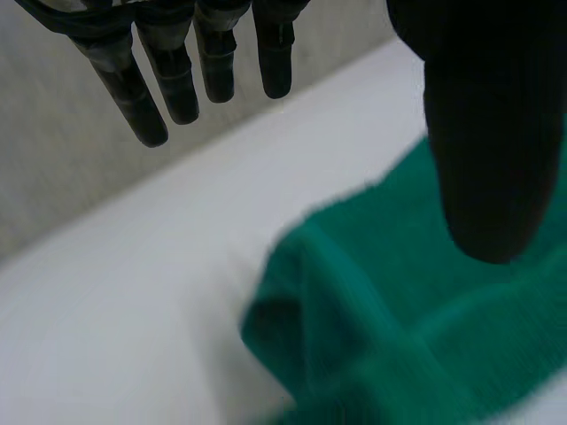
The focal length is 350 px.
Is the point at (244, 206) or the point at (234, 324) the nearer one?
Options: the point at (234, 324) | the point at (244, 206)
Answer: the point at (234, 324)
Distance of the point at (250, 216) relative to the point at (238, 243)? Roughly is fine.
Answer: 0.05 metres
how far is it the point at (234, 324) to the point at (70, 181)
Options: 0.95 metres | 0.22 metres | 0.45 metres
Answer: 0.45 metres
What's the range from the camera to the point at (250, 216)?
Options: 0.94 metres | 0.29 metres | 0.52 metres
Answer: 0.52 metres
